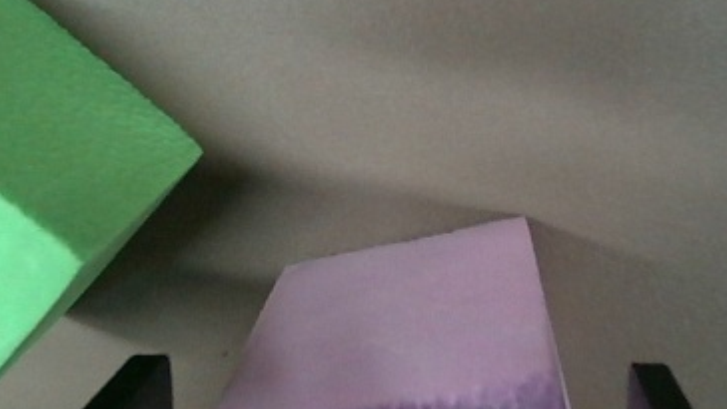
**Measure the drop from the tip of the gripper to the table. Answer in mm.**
26 mm.

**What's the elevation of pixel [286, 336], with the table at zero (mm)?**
35 mm.

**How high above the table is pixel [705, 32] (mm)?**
0 mm.

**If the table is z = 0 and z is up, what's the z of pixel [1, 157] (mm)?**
52 mm.

